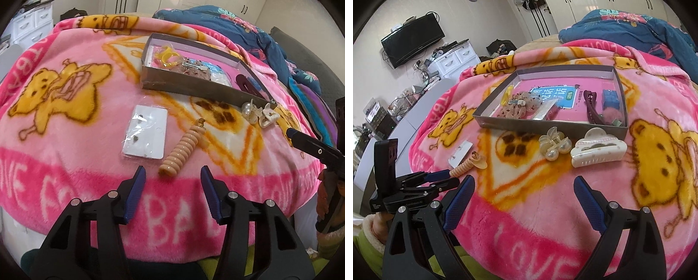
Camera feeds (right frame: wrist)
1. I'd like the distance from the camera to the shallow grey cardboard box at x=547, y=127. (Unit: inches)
7.9 inches
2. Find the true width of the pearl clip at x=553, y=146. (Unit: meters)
0.042 meters
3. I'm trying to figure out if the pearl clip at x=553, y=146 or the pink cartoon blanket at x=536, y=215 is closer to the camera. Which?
the pink cartoon blanket
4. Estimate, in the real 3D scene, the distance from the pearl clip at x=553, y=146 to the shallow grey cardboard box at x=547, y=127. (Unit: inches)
1.5 inches
